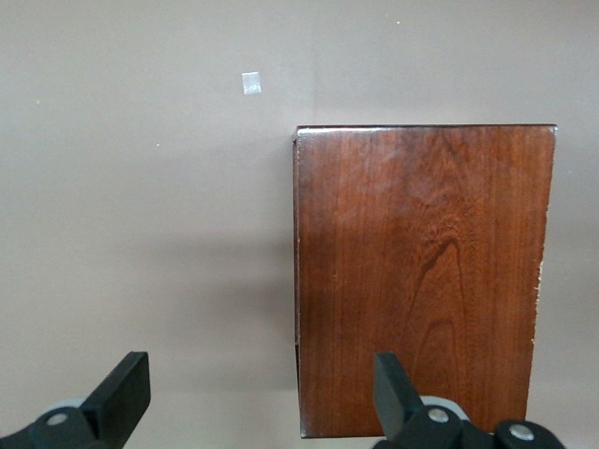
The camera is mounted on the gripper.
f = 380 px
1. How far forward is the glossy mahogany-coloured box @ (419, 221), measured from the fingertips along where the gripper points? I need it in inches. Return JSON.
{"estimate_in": 8.9}
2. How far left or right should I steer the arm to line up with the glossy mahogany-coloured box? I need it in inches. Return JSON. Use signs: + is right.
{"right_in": 5.7}
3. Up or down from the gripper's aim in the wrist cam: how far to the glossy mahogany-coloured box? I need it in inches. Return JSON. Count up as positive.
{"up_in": 1.6}
